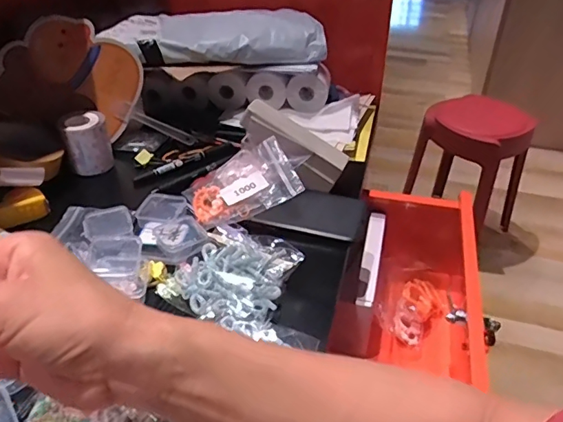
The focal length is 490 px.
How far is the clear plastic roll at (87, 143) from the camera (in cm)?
59.9
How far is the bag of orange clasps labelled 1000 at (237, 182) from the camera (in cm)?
53.1
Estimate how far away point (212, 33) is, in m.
0.640
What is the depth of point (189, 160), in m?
0.609
